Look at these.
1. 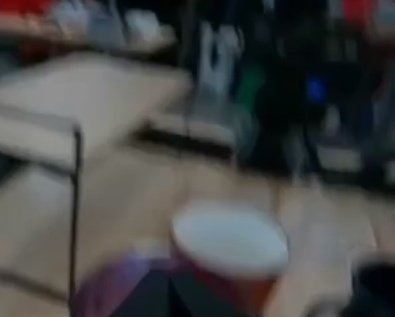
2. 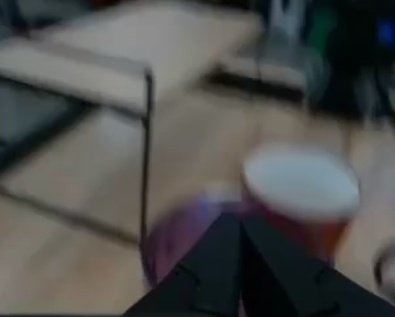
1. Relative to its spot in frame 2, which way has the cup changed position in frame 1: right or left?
left
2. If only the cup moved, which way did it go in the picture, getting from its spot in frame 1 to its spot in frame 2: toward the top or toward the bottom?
toward the top
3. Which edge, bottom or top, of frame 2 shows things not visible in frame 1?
bottom
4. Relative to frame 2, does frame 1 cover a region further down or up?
up
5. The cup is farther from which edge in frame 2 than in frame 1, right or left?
left
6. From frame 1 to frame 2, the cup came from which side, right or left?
left
